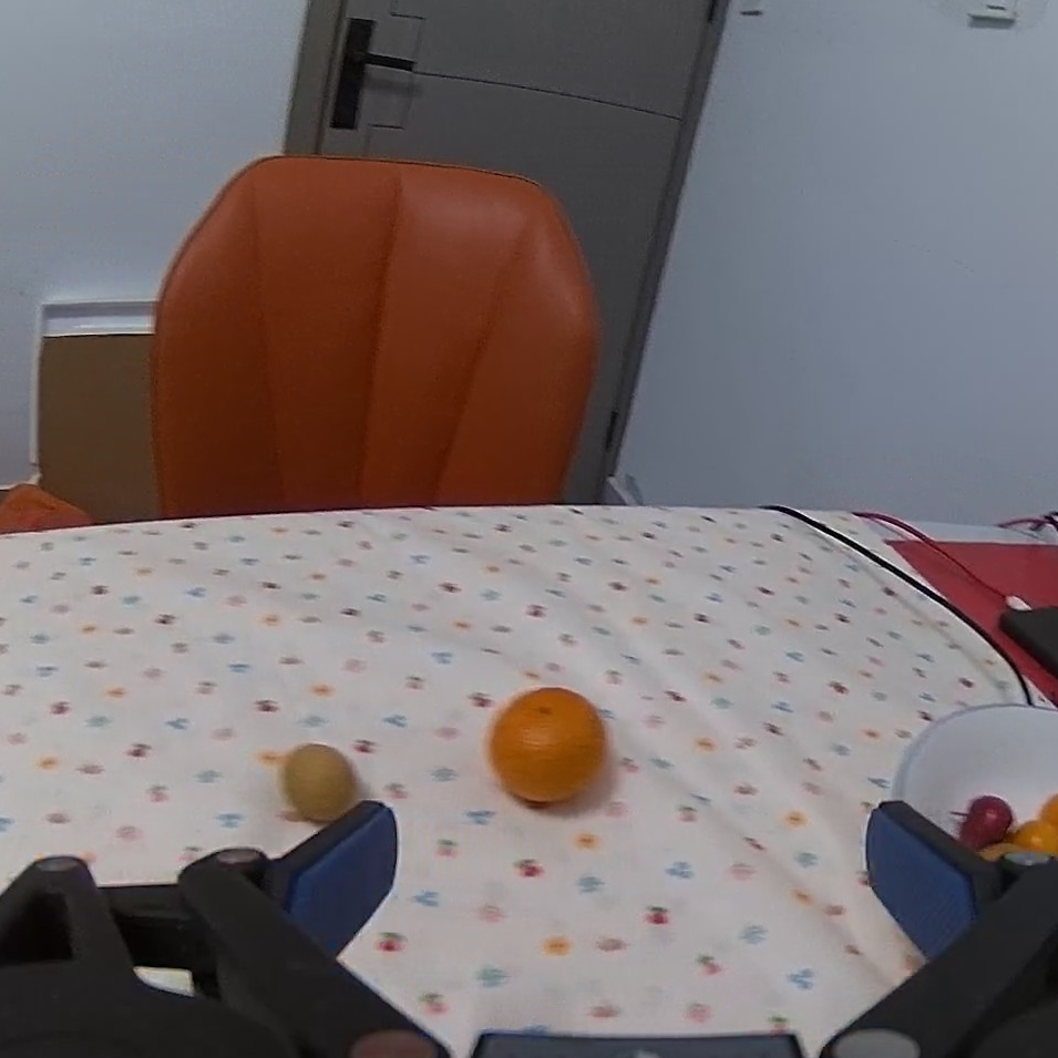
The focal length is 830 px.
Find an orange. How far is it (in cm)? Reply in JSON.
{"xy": [544, 745], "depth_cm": 28.5}
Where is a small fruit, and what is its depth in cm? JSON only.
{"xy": [316, 774], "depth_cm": 26.2}
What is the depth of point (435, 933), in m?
0.243
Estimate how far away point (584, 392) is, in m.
0.863
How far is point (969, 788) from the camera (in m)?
0.328
